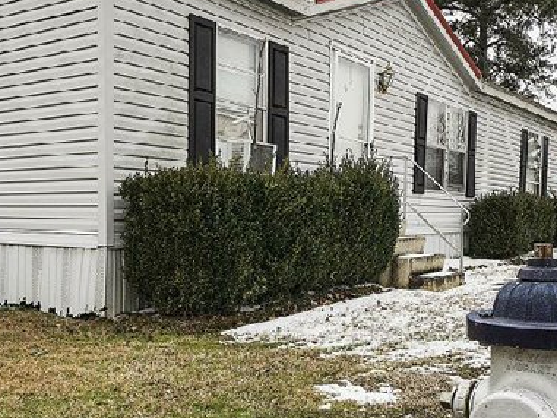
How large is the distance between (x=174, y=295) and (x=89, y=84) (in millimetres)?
2230

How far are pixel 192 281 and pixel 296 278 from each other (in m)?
1.21

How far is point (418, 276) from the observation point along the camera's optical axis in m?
9.70

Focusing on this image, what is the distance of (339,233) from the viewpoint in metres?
8.34

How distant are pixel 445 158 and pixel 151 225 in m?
8.31

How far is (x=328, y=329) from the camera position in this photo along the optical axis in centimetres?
651

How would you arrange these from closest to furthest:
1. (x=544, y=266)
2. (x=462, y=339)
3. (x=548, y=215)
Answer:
1. (x=544, y=266)
2. (x=462, y=339)
3. (x=548, y=215)

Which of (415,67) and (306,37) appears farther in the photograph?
(415,67)

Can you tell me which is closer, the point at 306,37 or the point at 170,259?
the point at 170,259

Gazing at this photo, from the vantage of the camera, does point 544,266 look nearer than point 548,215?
Yes

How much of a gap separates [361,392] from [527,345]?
8.82ft

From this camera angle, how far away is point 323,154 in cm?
1060

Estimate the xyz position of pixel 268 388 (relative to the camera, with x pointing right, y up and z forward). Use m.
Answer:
(-0.06, -1.06, 4.38)

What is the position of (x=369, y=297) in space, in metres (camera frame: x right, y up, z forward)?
(1.04, -1.02, 8.48)

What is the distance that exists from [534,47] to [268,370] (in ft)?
84.5

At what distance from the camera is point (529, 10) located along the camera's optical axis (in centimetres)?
2682

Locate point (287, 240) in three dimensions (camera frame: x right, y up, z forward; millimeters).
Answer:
(92, -320, 7471)

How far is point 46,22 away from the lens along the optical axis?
25.9 feet

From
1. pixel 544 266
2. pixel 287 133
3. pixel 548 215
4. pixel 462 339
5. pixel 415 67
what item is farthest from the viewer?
pixel 548 215

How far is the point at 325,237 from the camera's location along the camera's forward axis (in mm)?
7990

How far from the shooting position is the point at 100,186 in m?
7.29

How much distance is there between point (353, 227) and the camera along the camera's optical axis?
28.2ft

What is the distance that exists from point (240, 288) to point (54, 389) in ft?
9.32
